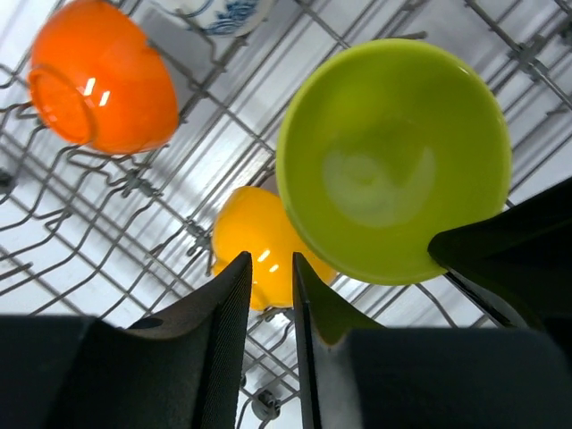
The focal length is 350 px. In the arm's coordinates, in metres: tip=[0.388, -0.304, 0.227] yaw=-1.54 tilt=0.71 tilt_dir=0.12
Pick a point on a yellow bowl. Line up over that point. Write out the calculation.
Yellow bowl: pixel (253, 223)
Going straight down, the gripper lands at: (288, 217)
Offset right in the picture ≈ -0.025 m
Offset up in the picture ≈ -0.005 m
Picture right, in the arm's axes = (cos(yaw), sin(yaw)) = (cos(-1.54), sin(-1.54)) = (0.031, -1.000)
Picture up, in the arm's axes = (-sin(yaw), cos(yaw)) = (1.000, 0.031)
Move = offset right × picture right + offset up × picture up = -0.025 × (0.031, -1.000) + (-0.005) × (1.000, 0.031) = (-0.006, 0.025) m
Goal = tip + move = (0.388, -0.304) + (-0.006, 0.025) = (0.382, -0.279) m
Distance to move = √((-0.006)² + 0.025²) = 0.026 m
Lined up already (within 0.02 m)? 0.026 ≥ 0.02, so no
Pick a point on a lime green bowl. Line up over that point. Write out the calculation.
Lime green bowl: pixel (394, 156)
Going straight down, the gripper lands at: (288, 217)
Offset right in the picture ≈ 0.062 m
Offset up in the picture ≈ 0.042 m
Picture right, in the arm's axes = (cos(yaw), sin(yaw)) = (cos(-1.54), sin(-1.54)) = (0.031, -1.000)
Picture up, in the arm's axes = (-sin(yaw), cos(yaw)) = (1.000, 0.031)
Move = offset right × picture right + offset up × picture up = 0.062 × (0.031, -1.000) + 0.042 × (1.000, 0.031) = (0.044, -0.061) m
Goal = tip + move = (0.388, -0.304) + (0.044, -0.061) = (0.432, -0.365) m
Distance to move = √(0.044² + (-0.061)²) = 0.075 m
Lined up already (within 0.02 m)? 0.075 ≥ 0.02, so no
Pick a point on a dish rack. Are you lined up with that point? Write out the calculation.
Dish rack: pixel (105, 234)
Going straight down, the gripper lands at: (288, 217)
Offset right in the picture ≈ -0.211 m
Offset up in the picture ≈ -0.045 m
Picture right, in the arm's axes = (cos(yaw), sin(yaw)) = (cos(-1.54), sin(-1.54)) = (0.031, -1.000)
Picture up, in the arm's axes = (-sin(yaw), cos(yaw)) = (1.000, 0.031)
Move = offset right × picture right + offset up × picture up = -0.211 × (0.031, -1.000) + (-0.045) × (1.000, 0.031) = (-0.052, 0.210) m
Goal = tip + move = (0.388, -0.304) + (-0.052, 0.210) = (0.336, -0.094) m
Distance to move = √((-0.052)² + 0.210²) = 0.216 m
Lined up (within 0.02 m)? 0.216 ≥ 0.02, so no
